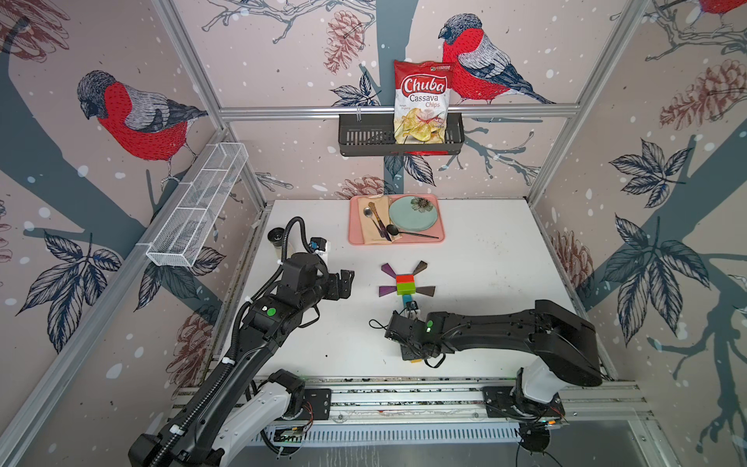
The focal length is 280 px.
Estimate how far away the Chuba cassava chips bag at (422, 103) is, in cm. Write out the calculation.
Edge pixels: (394, 103), (449, 103)
Actual span ≈ 16.6 cm
Span in the image = 449 − 394 = 55 px
Distance from the camera = focal length × actual span ÷ span in the image = 280 × 16.6 ÷ 55 = 84.5 cm
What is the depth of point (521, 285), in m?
0.980
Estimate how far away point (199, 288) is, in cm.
86.6
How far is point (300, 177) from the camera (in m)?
1.181
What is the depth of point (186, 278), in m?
0.818
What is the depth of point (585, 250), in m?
0.957
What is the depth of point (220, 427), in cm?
42.4
